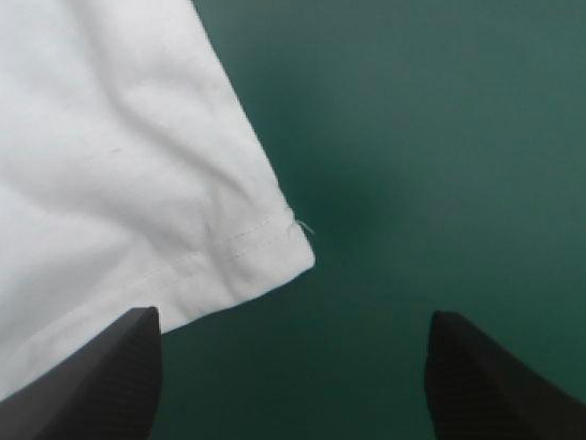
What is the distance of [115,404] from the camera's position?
9.5cm

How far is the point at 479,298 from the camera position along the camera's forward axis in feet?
0.63

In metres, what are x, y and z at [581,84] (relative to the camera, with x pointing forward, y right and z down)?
(0.177, 0.095, -0.045)

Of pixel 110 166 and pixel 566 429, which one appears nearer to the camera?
pixel 566 429

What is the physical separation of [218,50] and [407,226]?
0.285ft

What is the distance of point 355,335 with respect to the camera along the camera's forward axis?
7.60 inches

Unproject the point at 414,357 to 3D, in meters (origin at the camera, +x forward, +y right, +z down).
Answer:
(0.196, 0.044, 0.050)

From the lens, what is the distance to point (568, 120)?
0.588ft

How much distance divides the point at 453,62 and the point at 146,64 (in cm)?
9.8

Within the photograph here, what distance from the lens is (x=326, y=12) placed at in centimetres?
16.9

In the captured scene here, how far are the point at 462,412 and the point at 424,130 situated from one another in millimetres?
102

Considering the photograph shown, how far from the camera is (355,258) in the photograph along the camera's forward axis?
18.7 cm

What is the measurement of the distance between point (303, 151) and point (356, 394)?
3.62 inches

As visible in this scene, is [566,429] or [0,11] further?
[0,11]

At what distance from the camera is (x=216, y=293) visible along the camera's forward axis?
17.6cm

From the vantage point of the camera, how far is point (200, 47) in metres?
0.16

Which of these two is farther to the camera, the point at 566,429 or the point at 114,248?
the point at 114,248

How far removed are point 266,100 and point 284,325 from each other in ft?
0.26

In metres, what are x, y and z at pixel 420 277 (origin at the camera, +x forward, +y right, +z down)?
(0.189, 0.045, 0.020)

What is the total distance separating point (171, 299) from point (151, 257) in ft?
0.05

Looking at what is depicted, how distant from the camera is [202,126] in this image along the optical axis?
16.4 cm
